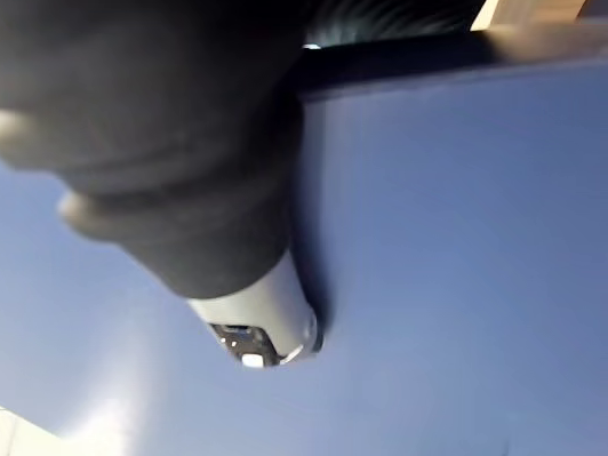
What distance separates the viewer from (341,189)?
9.4 cm

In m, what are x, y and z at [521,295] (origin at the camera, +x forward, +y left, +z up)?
(0.097, -0.060, -0.019)

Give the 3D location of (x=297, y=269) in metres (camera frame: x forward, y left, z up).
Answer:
(0.097, 0.002, -0.012)

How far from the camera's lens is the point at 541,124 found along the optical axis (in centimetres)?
8.1

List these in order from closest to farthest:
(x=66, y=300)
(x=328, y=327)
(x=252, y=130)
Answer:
(x=252, y=130) < (x=328, y=327) < (x=66, y=300)

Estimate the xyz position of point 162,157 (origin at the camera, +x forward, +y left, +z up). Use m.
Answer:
(0.059, 0.024, 0.012)

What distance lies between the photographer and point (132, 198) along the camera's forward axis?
6.3 cm

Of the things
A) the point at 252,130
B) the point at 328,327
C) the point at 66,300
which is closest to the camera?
the point at 252,130

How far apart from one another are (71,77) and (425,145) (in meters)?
0.070

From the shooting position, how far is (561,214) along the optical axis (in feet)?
0.289

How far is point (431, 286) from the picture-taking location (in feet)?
0.345

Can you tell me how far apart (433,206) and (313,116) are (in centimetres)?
4.0

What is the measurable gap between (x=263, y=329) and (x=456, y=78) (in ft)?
0.243

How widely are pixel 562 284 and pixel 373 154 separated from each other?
0.060 meters

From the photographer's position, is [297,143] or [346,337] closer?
[297,143]

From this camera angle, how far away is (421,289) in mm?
105

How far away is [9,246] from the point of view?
142 mm

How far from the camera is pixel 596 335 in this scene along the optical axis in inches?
3.69

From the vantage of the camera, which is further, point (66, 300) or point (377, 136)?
point (66, 300)

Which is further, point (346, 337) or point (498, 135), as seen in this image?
point (346, 337)

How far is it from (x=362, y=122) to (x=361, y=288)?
46 mm

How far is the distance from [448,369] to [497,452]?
0.051m

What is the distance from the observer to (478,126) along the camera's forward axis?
0.263 feet
